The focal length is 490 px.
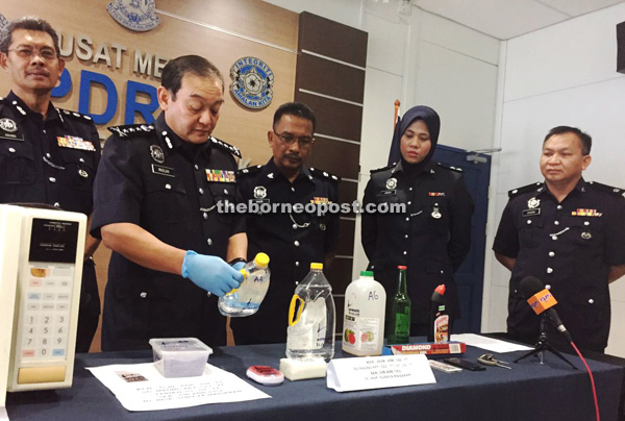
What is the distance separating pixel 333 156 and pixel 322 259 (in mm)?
1419

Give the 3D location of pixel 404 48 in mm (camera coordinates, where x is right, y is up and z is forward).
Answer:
(779, 1369, 4145)

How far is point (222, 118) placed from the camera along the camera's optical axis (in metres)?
3.25

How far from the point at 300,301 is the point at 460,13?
12.3 ft

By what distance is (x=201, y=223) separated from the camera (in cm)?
169

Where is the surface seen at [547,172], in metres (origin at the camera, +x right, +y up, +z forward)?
(1.27, 0.21, 2.66)

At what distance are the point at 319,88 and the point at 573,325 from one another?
7.42 ft

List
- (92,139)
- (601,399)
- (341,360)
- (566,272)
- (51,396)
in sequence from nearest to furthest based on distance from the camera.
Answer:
1. (51,396)
2. (341,360)
3. (601,399)
4. (92,139)
5. (566,272)

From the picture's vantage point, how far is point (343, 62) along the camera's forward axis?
3.73 metres

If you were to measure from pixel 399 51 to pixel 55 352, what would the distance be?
12.4ft

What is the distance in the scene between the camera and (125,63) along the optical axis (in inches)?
115

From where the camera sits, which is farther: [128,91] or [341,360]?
[128,91]

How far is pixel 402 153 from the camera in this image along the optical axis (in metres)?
2.62

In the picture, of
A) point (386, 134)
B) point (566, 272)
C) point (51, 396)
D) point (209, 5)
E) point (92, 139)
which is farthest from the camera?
point (386, 134)

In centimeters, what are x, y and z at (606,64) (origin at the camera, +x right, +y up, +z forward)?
(231, 115, 385)

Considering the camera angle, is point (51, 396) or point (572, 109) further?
point (572, 109)

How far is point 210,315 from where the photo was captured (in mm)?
1697

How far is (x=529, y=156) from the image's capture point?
14.3ft

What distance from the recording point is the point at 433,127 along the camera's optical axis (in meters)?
2.56

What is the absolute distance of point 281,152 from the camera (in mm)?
2314

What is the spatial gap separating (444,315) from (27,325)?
46.1 inches

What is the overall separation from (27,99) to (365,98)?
101 inches

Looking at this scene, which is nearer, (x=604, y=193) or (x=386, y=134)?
(x=604, y=193)
